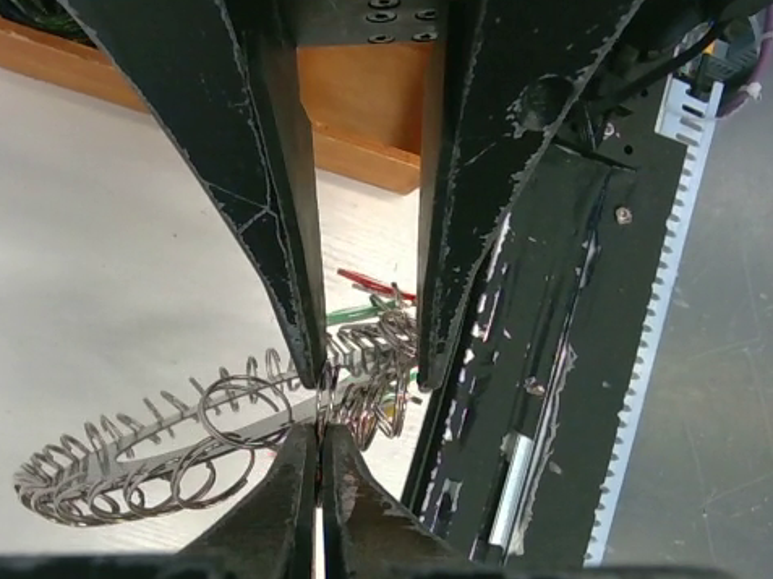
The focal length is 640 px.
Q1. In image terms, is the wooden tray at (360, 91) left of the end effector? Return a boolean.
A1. False

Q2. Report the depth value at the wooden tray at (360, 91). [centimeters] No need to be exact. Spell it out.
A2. Thirty-seven centimetres

